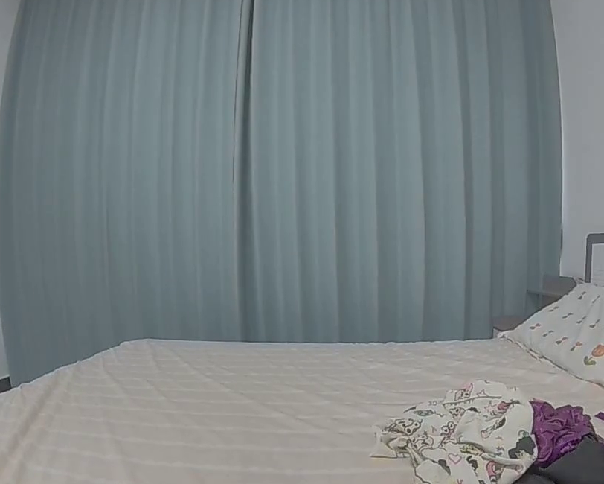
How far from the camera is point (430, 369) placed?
110.5 cm

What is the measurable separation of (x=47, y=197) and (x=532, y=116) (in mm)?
2726

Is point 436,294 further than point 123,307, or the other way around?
point 123,307

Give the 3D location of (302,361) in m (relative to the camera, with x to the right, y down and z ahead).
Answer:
(-0.005, 0.404, 1.279)

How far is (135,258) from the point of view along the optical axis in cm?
206.5

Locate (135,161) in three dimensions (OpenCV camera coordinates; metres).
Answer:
(-0.910, -0.449, 2.080)

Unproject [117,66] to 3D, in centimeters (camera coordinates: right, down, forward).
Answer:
(-107.6, -102.7, 212.1)

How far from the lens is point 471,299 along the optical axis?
1.785 metres

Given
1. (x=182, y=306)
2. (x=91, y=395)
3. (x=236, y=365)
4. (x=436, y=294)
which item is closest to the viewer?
(x=91, y=395)

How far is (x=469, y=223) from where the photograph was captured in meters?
1.786

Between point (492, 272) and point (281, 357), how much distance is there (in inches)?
45.48

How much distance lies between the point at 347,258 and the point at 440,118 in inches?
32.60

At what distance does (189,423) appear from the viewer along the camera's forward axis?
786mm

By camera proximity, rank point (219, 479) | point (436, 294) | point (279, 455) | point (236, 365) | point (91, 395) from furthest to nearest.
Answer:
point (436, 294) > point (236, 365) > point (91, 395) > point (279, 455) > point (219, 479)

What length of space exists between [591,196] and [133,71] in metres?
2.423

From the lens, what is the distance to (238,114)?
77.74 inches

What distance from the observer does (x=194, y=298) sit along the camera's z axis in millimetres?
1986

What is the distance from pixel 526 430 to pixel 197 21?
2371 mm

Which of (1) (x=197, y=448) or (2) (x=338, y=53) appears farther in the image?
(2) (x=338, y=53)

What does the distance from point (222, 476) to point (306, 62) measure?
1.889 meters

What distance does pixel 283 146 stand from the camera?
6.348 feet

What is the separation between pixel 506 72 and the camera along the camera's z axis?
69.62 inches

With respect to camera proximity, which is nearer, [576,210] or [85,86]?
[576,210]
